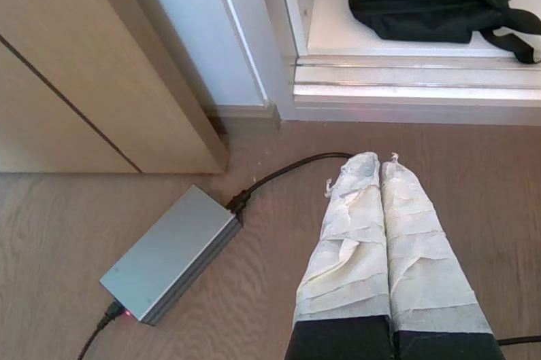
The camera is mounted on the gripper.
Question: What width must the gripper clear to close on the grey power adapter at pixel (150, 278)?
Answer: About 11.2 cm, judging by the image.

